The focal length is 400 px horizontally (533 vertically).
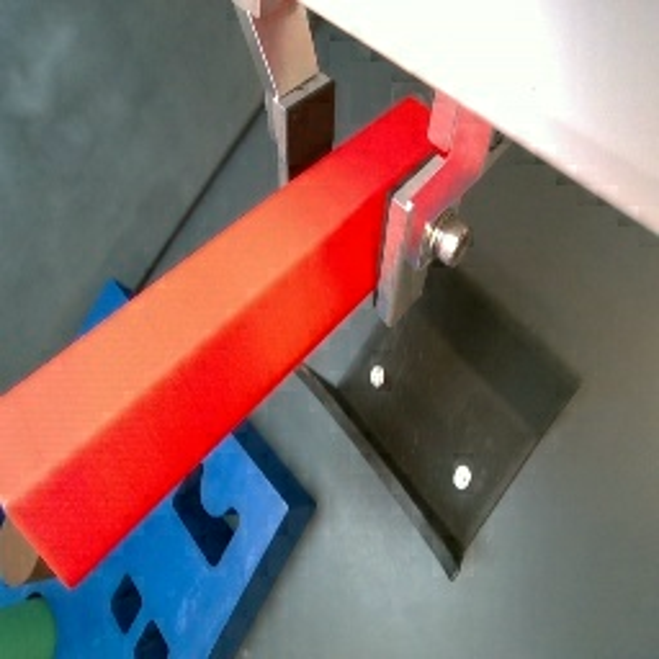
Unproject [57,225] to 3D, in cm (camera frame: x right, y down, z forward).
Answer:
(-24.2, -7.4, 36.7)

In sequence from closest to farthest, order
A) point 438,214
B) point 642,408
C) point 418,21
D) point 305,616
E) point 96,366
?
point 418,21 < point 96,366 < point 438,214 < point 642,408 < point 305,616

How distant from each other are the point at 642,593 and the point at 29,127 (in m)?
0.51

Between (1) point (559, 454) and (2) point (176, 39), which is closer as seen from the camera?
(1) point (559, 454)

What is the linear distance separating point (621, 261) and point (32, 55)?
46.4 cm

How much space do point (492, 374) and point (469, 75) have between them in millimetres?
213

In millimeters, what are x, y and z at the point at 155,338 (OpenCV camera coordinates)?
(-42, 1, 103)

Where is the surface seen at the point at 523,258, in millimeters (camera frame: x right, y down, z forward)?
(142, -39, 281)

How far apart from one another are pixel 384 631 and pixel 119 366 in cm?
23.7

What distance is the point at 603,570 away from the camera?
0.23 m

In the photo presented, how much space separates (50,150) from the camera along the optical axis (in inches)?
13.87

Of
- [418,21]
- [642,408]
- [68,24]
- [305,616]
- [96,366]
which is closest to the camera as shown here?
[418,21]

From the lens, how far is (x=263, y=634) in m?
0.29

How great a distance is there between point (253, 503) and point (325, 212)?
18.1 centimetres

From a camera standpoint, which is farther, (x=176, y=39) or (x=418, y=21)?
(x=176, y=39)

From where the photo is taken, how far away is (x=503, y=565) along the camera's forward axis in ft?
0.81

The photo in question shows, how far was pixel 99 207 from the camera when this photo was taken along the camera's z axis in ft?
1.22

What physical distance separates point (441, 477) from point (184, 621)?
0.602 ft

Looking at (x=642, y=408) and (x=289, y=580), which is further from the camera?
(x=289, y=580)

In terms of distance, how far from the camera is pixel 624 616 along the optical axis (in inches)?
8.78

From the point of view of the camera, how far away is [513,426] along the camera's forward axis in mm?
256

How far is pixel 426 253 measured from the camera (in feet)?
0.40

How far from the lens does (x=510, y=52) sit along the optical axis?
0.216 feet
